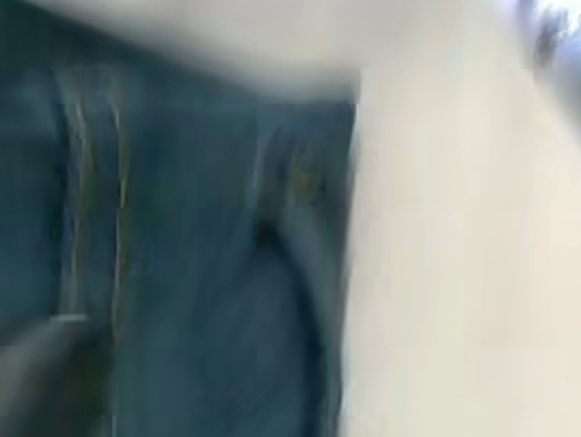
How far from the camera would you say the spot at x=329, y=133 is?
Approximately 22.6 cm.

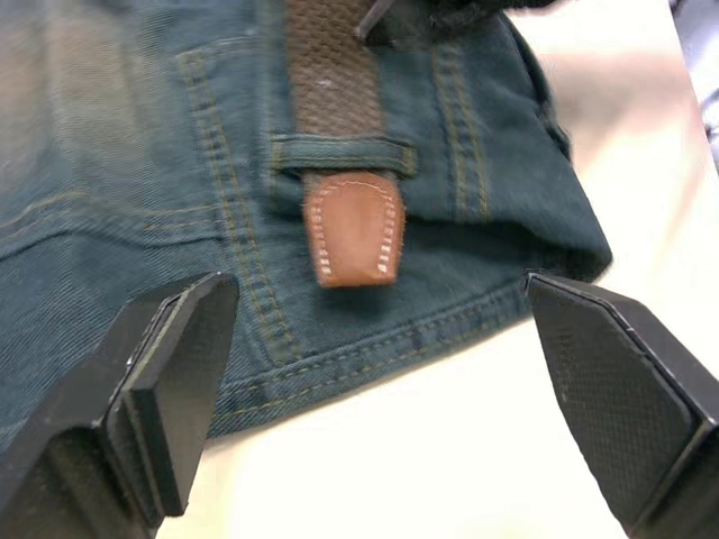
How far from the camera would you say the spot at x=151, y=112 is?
Approximately 17.2 cm.

